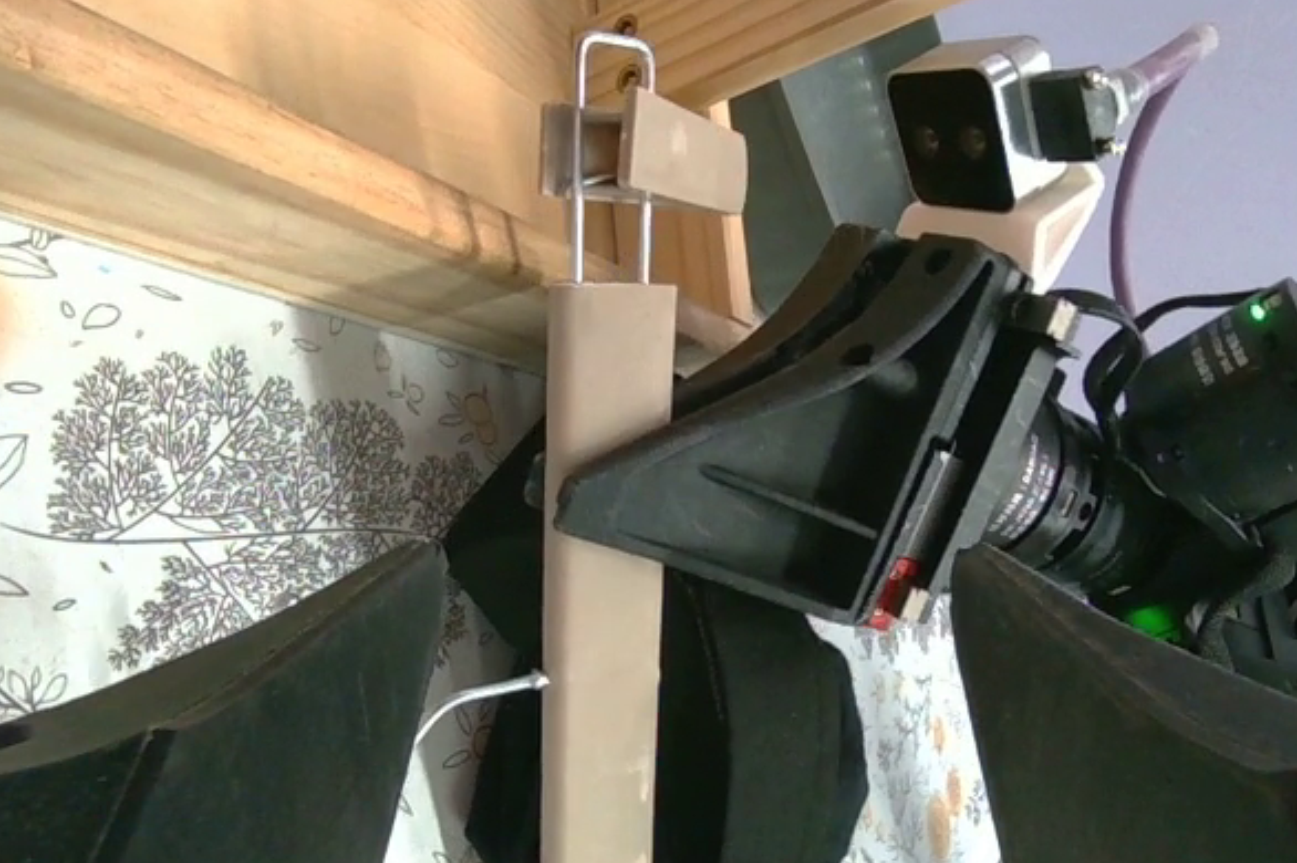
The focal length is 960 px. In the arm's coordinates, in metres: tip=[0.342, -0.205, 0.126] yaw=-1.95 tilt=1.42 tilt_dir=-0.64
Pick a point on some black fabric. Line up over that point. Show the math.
Black fabric: at (758, 726)
Spot straight below the gripper: (225, 636)
Error right in the picture ≈ 0.105 m
Error up in the picture ≈ -0.012 m
Picture right, in the arm's axes = (cos(yaw), sin(yaw)) = (cos(-1.95), sin(-1.95)) = (-0.370, -0.929)
Picture up, in the arm's axes = (-sin(yaw), cos(yaw)) = (0.929, -0.370)
Move = error right * picture right + error up * picture up = 0.105 * (-0.370, -0.929) + (-0.012) * (0.929, -0.370) = (-0.050, -0.093) m
New position = tip + move = (0.342, -0.205) + (-0.050, -0.093) = (0.292, -0.298) m
Length of the move = sqrt((-0.050)^2 + (-0.093)^2) = 0.106 m
Lined up before moving (within 0.02 m)? 0.106 >= 0.02, so no
